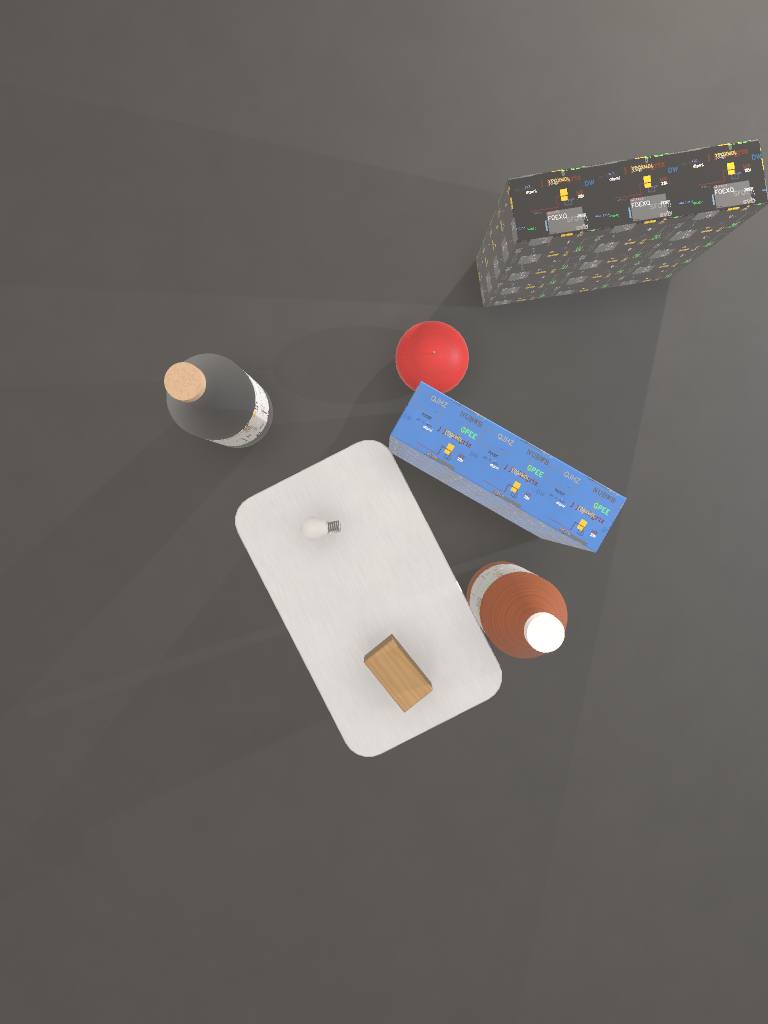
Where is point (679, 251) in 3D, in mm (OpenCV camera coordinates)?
(279, -246, 960)

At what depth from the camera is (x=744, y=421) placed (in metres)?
1.102

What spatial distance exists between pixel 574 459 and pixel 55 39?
2.361ft

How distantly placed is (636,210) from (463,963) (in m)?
0.800

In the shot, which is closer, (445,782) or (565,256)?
(565,256)

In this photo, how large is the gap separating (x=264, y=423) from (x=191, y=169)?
295 millimetres

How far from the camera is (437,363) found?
1031 millimetres

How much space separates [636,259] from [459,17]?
35.7 cm

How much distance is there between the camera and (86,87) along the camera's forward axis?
1096mm

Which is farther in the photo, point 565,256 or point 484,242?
point 484,242

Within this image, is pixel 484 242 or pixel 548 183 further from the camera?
pixel 484 242

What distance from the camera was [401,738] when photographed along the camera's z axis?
94.0 centimetres

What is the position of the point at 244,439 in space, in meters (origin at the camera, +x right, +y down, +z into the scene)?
(-0.140, -0.073, 1.021)

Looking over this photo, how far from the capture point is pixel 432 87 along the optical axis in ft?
3.597

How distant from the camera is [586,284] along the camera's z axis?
1.058m

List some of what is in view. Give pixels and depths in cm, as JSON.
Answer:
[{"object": "box", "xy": [616, 221], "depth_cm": 81.9}, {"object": "block", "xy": [398, 673], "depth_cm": 90.1}]

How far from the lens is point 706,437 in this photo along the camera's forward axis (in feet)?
3.616

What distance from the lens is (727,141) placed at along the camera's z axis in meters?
1.097
